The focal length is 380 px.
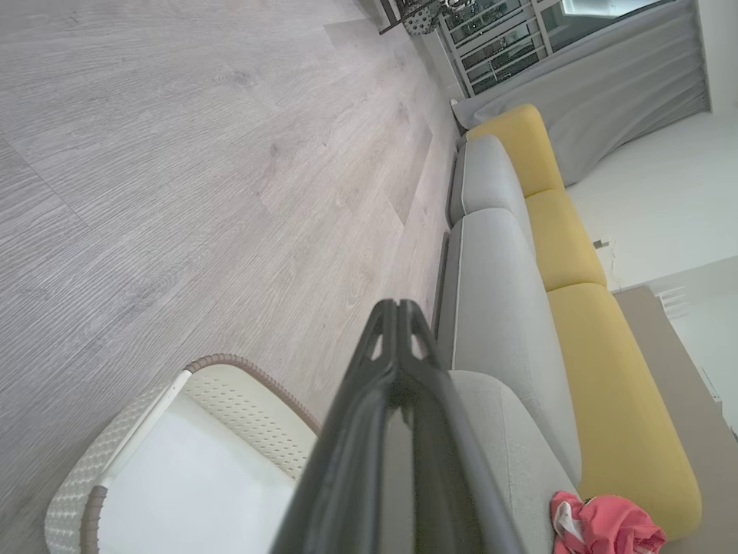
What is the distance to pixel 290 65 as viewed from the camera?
3.460 ft

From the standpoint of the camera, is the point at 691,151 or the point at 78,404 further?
the point at 691,151

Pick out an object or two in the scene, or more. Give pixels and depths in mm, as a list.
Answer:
- grey pleated curtain (609, 84): 2873 mm

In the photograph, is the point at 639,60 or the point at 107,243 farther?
the point at 639,60

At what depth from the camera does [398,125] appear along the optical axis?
1.755 metres

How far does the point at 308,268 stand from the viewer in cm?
84.9

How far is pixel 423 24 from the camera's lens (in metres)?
2.635

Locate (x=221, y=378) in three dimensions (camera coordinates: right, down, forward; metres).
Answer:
(-0.168, 0.115, 0.451)

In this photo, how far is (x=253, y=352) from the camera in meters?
0.655

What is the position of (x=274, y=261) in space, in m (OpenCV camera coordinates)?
(-0.186, -0.032, 0.763)

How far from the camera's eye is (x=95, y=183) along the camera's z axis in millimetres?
522

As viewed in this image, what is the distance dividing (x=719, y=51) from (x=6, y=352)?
14.056ft

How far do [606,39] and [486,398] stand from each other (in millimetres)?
3475

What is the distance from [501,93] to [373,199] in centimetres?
256.2

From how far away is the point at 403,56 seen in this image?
2.276 metres

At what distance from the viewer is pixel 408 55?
7.903 ft

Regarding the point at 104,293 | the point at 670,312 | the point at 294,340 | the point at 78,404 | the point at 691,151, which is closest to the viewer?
the point at 78,404

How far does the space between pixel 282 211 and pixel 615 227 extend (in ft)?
8.308
